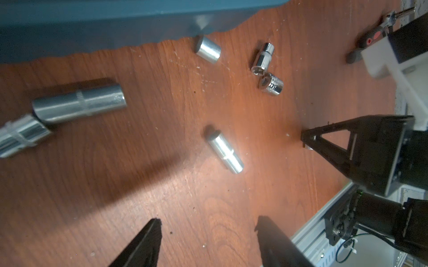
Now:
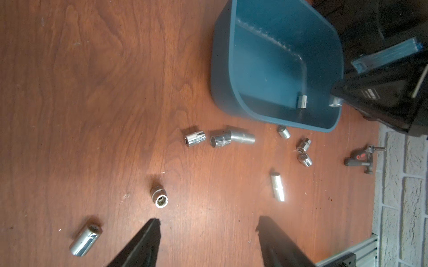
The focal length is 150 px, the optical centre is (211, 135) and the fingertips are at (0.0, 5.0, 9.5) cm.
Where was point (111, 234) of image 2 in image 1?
out of view
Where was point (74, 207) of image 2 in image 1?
out of view
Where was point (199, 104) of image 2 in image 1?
out of view
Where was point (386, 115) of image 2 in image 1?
out of view
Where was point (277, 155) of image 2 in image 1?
[213, 100]
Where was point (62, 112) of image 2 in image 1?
out of view
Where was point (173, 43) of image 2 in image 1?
out of view
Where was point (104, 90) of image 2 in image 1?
out of view
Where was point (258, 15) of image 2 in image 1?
out of view
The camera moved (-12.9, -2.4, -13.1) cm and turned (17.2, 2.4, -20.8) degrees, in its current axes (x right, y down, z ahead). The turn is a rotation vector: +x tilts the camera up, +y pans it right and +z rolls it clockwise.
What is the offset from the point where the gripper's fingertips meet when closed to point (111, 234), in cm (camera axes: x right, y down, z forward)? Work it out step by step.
Match in image 1: out of view, so can't triangulate
Depth by eye ≈ 16.3 cm
Right of the camera ≈ -10.9 cm
Down from the camera ≈ 10.2 cm
From the fingertips = (right, down, depth) - fingertips = (-10.9, 10.2, 16.3) - (0.0, 5.0, 9.5) = (-10.9, 5.2, 6.8) cm
Would closing now pinch that exact spot? no
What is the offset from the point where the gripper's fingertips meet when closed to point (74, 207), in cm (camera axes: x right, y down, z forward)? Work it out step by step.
Match in image 1: out of view, so can't triangulate
Depth by eye ≈ 14.8 cm
Right of the camera ≈ -13.6 cm
Down from the camera ≈ 6.7 cm
From the fingertips = (right, down, depth) - fingertips = (-13.6, 6.7, 14.8) - (0.0, 5.0, 9.5) = (-13.6, 1.7, 5.3) cm
Would closing now pinch that exact spot? no
